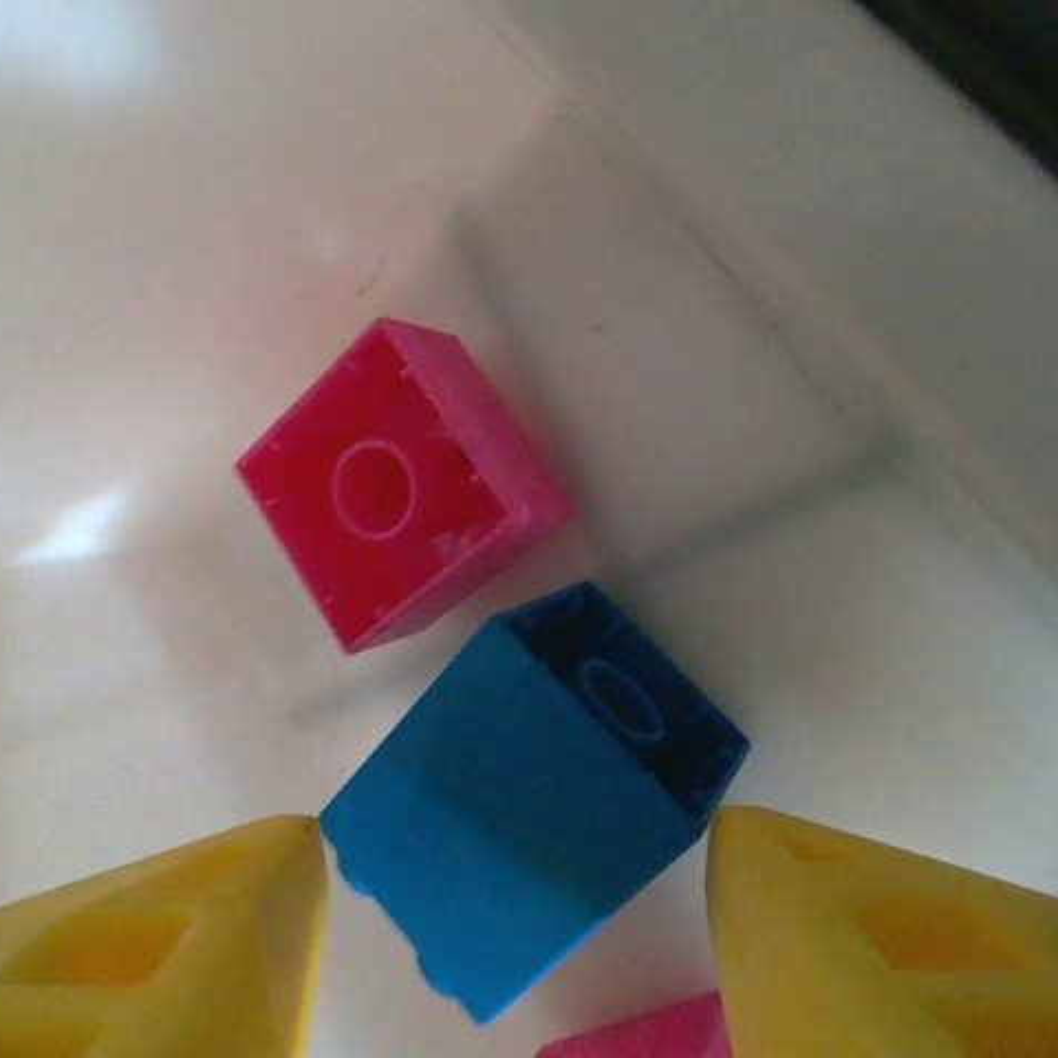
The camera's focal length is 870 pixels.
teleop here, will the blue lego fit between the pads at 10 mm open? no
How long is the blue lego please (millimeters)? 48 mm
please estimate depth for the blue lego
Report lengths in millimeters. 93 mm
